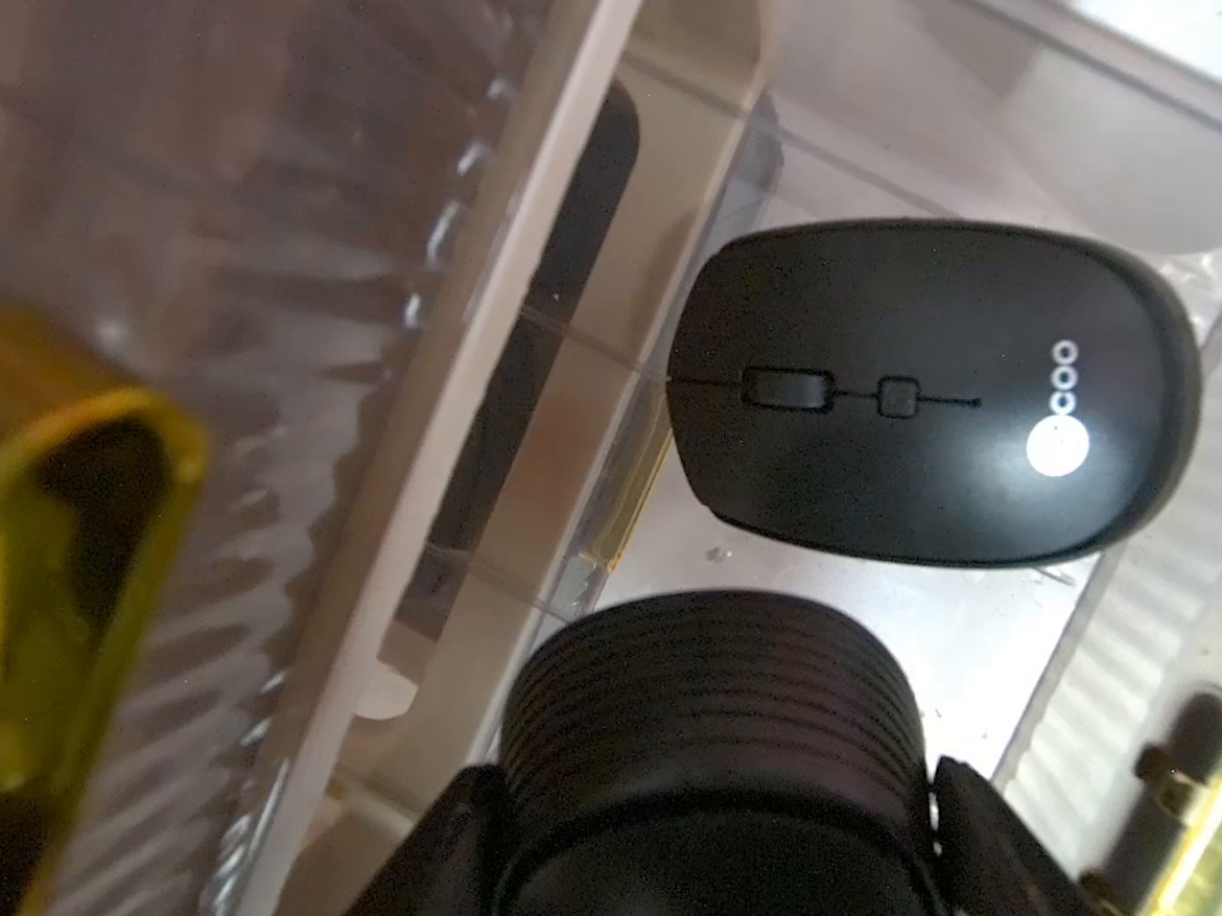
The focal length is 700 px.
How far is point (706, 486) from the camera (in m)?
0.135
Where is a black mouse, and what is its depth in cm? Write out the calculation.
Location: (935, 391)
Edges: (669, 368), (1196, 416)
Apparent size = √((1196 - 669)² + (416 - 368)²) = 529 px
Real size ≈ 9.2 cm
Distance = focal length × real size / apparent size = 700 × 9.2 / 529 = 12.2 cm
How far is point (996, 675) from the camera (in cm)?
23.1
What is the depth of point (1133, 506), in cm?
12.0
